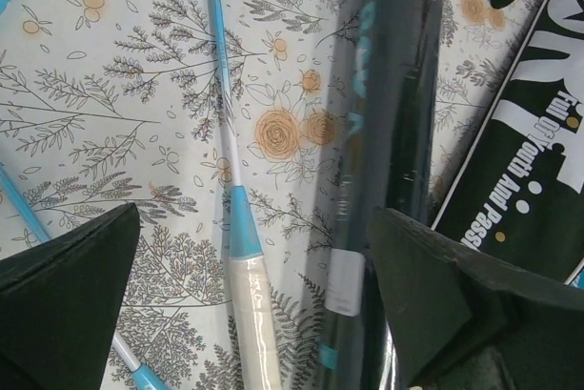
Which object has less sideways clearance from the picture's right border, the white-wrapped racket handle or the black tube?
The black tube.
Mirror the photo across its vertical centre line. From the black tube, which way is the white-wrapped racket handle now, left or right?
Right.
